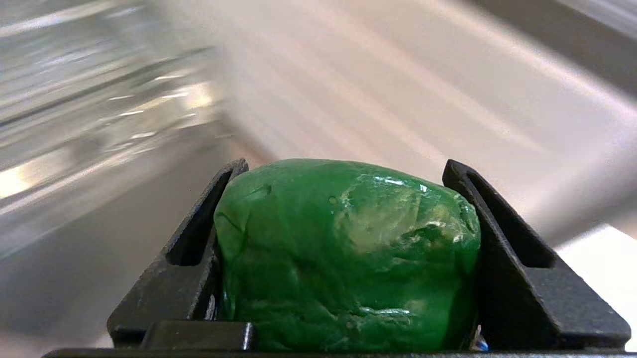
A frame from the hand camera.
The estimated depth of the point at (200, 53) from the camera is 41.2 centimeters.
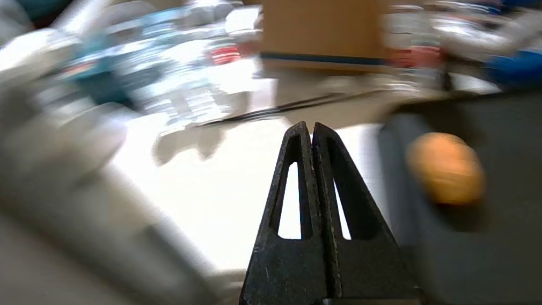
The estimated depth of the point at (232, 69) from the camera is 71.5 centimeters.
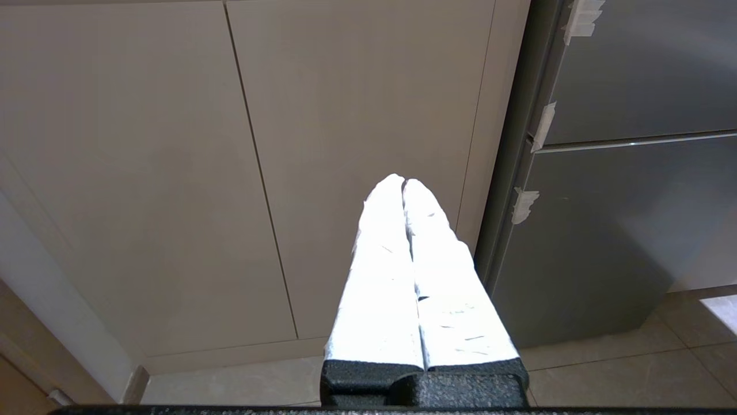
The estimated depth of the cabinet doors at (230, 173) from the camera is 67.7 centimeters.
